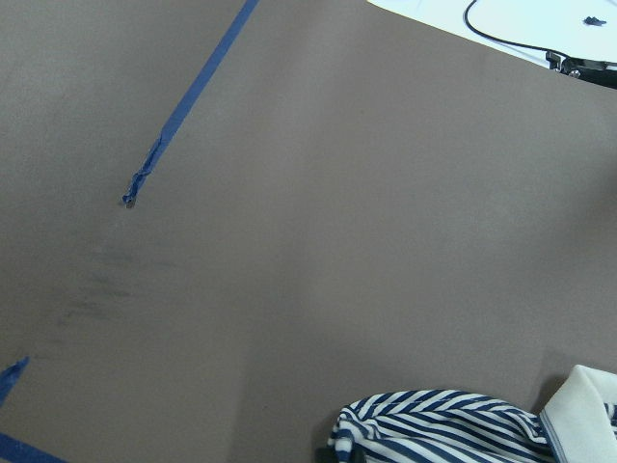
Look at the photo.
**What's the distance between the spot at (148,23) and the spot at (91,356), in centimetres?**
It comes to 25.7 cm.

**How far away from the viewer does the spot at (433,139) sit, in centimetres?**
Somewhere near 34.0 cm.

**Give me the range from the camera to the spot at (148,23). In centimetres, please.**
Maybe 35.5 cm.

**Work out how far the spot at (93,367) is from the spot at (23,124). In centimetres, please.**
Looks like 17.6 cm.

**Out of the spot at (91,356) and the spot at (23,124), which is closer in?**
The spot at (91,356).

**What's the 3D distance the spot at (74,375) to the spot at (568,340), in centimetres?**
About 29.8 cm apart.

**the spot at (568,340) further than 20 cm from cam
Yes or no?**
Yes.

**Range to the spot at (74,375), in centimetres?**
Roughly 24.5 cm from the viewpoint.

